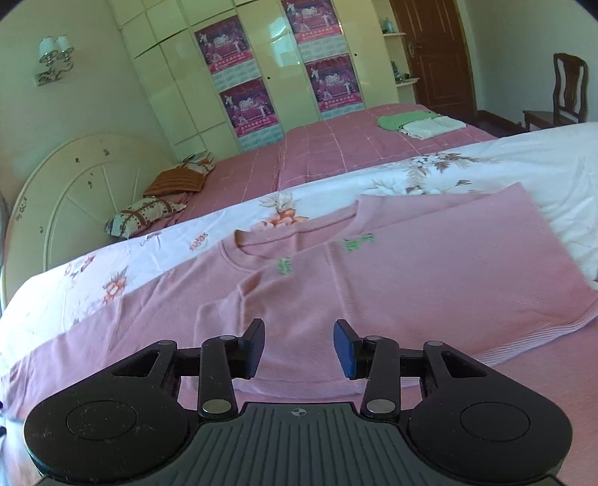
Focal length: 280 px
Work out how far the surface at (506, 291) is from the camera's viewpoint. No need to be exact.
18 centimeters
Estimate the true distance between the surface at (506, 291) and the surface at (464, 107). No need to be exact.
332 centimeters
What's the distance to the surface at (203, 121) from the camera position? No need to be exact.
210 centimeters
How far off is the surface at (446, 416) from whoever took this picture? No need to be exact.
5 centimeters
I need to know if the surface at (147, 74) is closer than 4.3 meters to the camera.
yes
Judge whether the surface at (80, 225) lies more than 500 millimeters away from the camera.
yes
